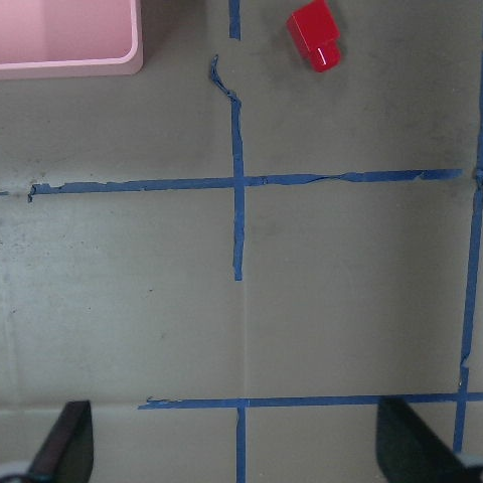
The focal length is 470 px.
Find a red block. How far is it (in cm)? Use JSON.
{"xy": [312, 27], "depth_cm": 41.0}
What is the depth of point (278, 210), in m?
0.472
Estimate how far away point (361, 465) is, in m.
0.523
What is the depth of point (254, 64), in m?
0.447
